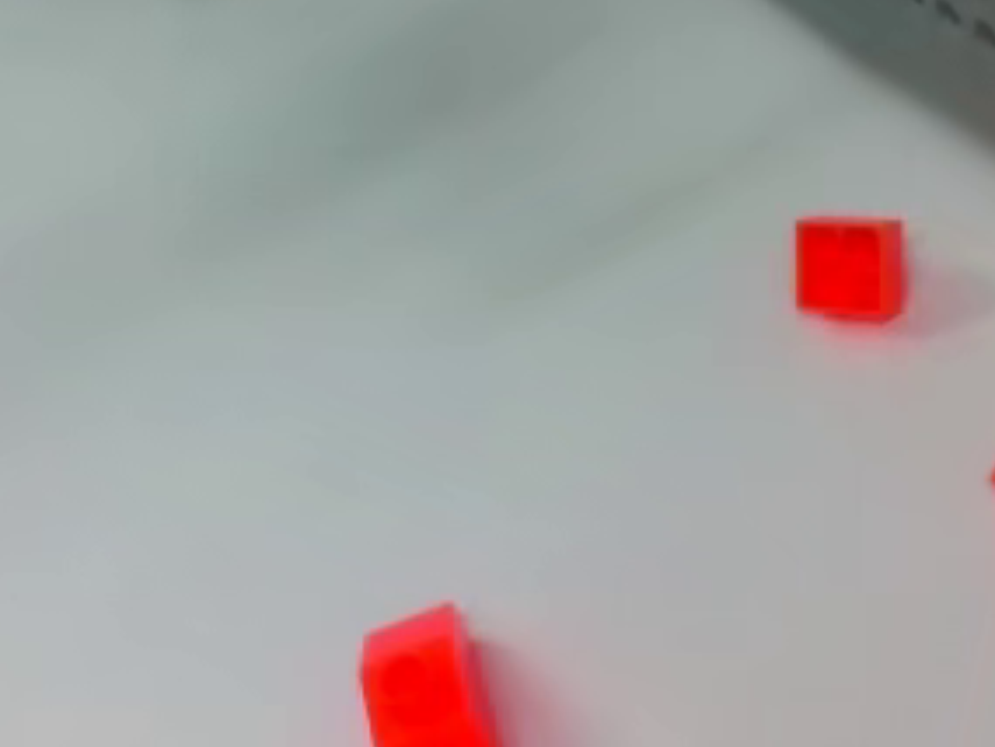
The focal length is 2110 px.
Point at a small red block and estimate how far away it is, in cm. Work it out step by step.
Position in the image: (850, 274)
Edges: (797, 270), (905, 270)
Span in pixels = 905 - 797 = 108 px
Actual span: about 1.8 cm
Depth = focal length * actual span / span in pixels = 2110 * 1.8 / 108 = 35.2 cm
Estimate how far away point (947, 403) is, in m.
0.343
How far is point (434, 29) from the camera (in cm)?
48.9
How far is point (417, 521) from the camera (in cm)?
36.9
